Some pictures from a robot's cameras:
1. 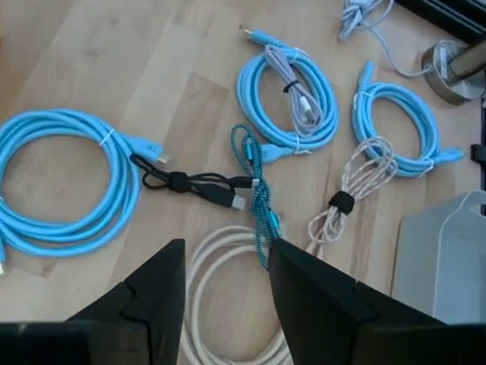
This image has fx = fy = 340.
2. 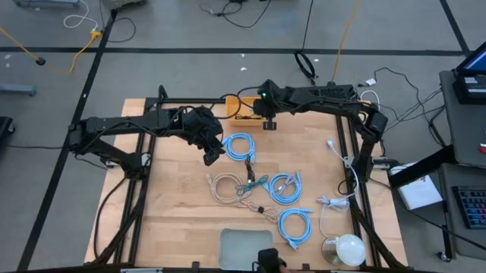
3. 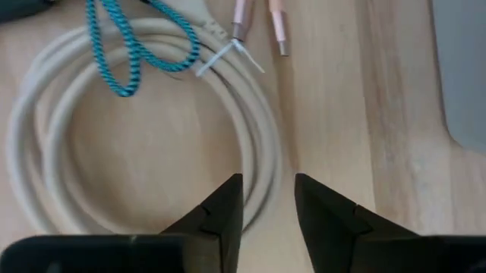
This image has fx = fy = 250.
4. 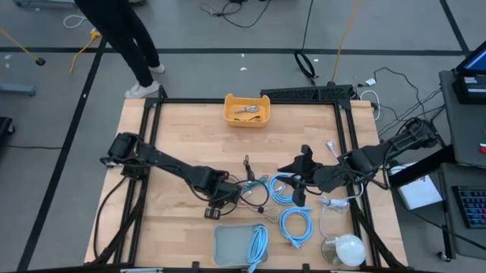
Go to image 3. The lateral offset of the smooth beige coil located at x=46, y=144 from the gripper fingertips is 10.8 cm to the left.
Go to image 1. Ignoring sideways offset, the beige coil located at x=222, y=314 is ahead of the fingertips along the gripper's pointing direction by 15.7 cm.
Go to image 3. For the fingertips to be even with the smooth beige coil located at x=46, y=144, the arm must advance 1.4 cm.
